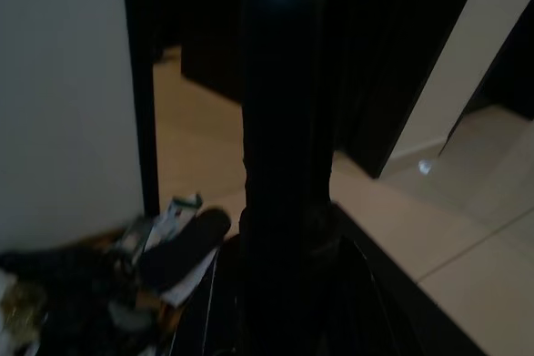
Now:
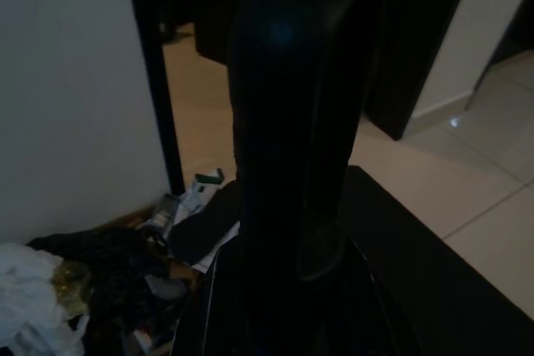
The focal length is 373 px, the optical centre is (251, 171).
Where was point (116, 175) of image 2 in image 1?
[88, 191]
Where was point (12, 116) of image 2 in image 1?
out of view
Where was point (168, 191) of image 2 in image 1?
[142, 212]
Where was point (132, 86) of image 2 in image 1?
[116, 98]
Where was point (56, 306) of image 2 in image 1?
[2, 332]
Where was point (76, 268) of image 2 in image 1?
[31, 289]
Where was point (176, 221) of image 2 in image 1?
[146, 246]
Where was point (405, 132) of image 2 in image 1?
[383, 171]
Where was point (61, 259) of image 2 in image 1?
[15, 278]
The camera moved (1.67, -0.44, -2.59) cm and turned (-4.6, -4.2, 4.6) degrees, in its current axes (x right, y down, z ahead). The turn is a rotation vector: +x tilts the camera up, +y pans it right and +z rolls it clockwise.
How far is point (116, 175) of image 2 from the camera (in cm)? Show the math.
In image 1: (88, 191)
Lens distortion: small
With the camera's turn undone = (88, 191) rotated by (4.6, 4.2, -4.6) degrees = (121, 172)
Parallax in x = 121 - 116 = 5 px, too small to triangulate
Depth ~ 68.0 cm
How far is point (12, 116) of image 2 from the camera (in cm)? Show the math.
In image 1: out of view, so can't triangulate
Depth ~ 50.3 cm
